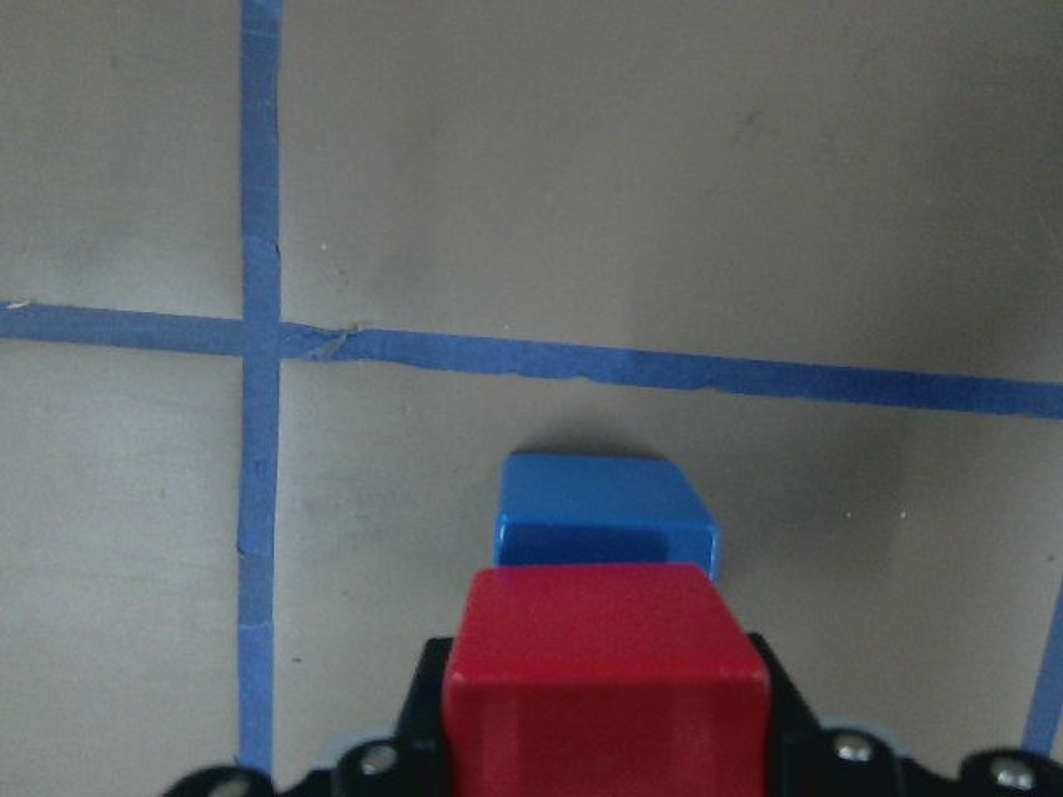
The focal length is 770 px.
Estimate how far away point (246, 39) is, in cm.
19.2
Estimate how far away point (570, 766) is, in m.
0.128
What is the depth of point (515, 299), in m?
0.206
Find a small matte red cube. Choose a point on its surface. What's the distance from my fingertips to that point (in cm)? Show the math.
Where the fingertips would meet: pixel (591, 676), depth ≈ 16.0 cm
Small matte red cube: pixel (600, 679), depth ≈ 12.8 cm
Ahead = object depth − fingertip depth = 12.8 − 16.0 = -3.2 cm
Right of the fingertips ≈ -0.1 cm
Down from the fingertips ≈ -1.1 cm
Distance = √(ahead² + right² + down²) = √((-3.2)² + (-0.1)² + (-1.1)²) = 3.4 cm
